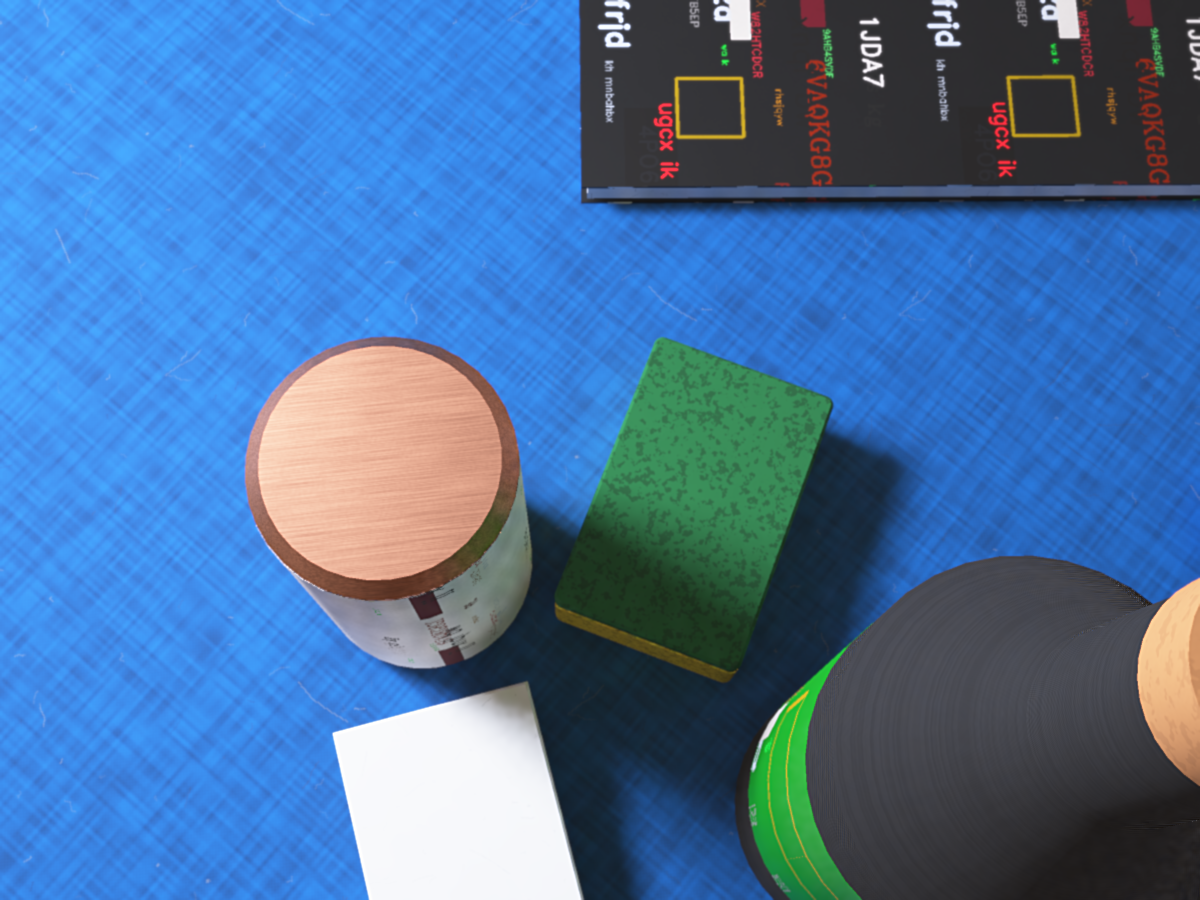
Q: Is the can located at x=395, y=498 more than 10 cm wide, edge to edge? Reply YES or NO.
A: NO
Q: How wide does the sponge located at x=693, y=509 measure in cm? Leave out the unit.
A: 5.8
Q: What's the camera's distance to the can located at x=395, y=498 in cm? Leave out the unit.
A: 36.9
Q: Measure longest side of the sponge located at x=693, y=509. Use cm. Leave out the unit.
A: 9.2
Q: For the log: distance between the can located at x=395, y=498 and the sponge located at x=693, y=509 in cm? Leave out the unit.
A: 12.2
